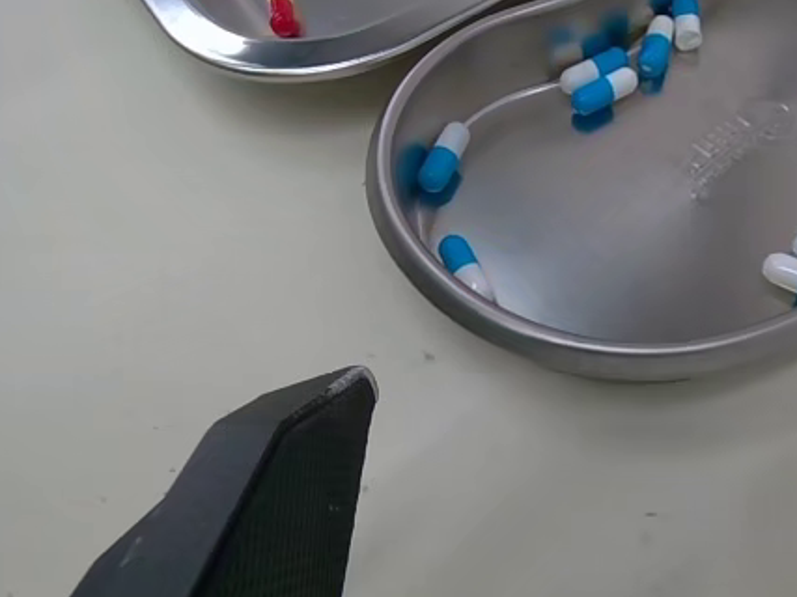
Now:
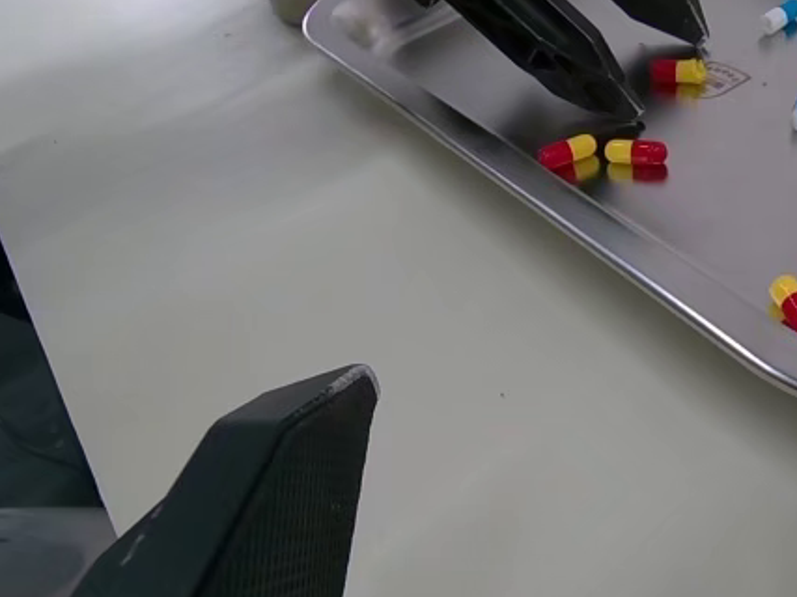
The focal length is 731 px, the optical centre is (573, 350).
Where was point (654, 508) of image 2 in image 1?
[129, 150]
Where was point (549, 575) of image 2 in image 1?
[36, 189]
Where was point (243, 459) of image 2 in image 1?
on the gripper
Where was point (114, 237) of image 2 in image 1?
out of view
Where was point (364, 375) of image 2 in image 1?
on the gripper
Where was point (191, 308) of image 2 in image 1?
out of view
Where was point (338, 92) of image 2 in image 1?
out of view
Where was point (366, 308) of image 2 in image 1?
out of view
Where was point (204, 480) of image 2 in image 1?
on the gripper
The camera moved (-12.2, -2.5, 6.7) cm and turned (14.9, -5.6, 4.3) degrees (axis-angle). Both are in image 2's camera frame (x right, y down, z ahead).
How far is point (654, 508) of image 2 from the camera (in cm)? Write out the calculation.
In image 1: (129, 150)
Lens distortion: small
Corrected for the turn = (129, 150) rotated by (-14.9, 5.6, -4.3) degrees = (227, 378)
Parallax in x = 227 − 654 = -427 px
Pixels from centre = 227 − 573 = -346 px
Depth = (focal length × move right − pixels from centre × move ahead) / parallax = (731 × (-12.2) − (-346) × 6.7) / (-427) = (-8918.2 − (-2318.2)) / (-427) = -6600 / (-427) = 15.5 cm
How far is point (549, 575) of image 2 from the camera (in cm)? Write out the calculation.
In image 1: (36, 189)
Lens distortion: too large to triangulate
Depth by eye ≈ 14.6 cm
